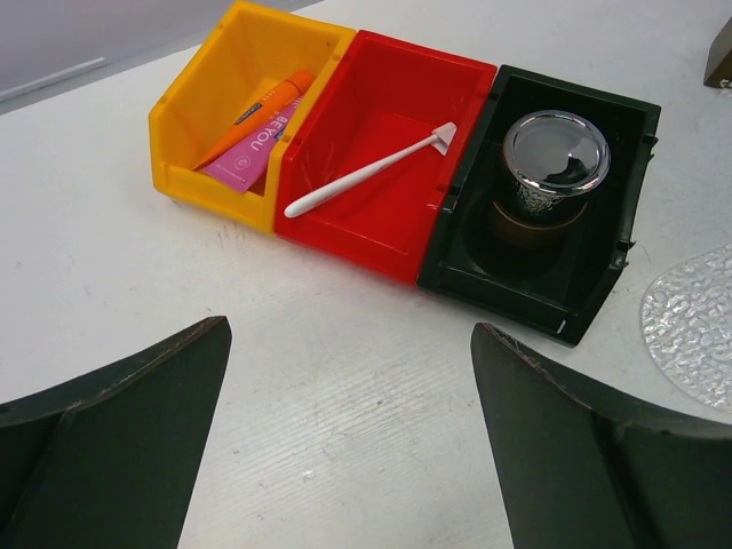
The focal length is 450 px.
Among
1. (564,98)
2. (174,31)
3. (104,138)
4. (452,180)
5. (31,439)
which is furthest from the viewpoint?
(174,31)

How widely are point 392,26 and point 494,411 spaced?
47.0 cm

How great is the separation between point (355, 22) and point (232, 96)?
0.560ft

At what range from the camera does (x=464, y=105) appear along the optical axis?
382 mm

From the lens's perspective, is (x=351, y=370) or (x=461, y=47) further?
(x=461, y=47)

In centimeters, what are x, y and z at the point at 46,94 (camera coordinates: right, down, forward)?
(-34.9, -20.4, 48.9)

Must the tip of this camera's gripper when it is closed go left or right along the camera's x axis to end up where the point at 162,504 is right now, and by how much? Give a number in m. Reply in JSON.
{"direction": "left", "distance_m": 0.042}

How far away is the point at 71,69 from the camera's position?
0.500 m

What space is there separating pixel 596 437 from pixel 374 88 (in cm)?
38.8

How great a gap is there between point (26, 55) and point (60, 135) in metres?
0.106

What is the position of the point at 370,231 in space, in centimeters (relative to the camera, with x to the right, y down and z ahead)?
(0.5, -4.1, 38.2)

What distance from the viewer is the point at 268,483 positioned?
0.317 metres

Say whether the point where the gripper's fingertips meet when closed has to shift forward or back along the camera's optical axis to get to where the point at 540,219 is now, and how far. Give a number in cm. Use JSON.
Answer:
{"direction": "forward", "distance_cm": 13.8}

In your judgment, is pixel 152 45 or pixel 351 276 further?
pixel 152 45

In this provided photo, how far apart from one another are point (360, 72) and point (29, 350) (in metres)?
0.360

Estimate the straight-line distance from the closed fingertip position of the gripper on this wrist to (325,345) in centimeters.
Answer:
20.7

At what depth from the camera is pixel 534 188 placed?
264 mm

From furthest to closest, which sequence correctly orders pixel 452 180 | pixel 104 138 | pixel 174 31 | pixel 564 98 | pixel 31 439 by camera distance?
1. pixel 174 31
2. pixel 104 138
3. pixel 564 98
4. pixel 452 180
5. pixel 31 439

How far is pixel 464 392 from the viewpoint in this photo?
0.331 metres

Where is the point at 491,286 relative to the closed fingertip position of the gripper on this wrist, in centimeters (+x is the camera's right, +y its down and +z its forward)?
(9.4, -1.2, 16.4)

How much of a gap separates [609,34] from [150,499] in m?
0.551

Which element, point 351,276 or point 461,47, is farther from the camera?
point 461,47

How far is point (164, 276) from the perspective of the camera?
0.384m

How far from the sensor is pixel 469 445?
1.040 feet

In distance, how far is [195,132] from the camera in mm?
387

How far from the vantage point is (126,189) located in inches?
16.61

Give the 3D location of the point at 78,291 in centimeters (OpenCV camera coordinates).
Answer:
(-24.7, 1.0, 38.5)
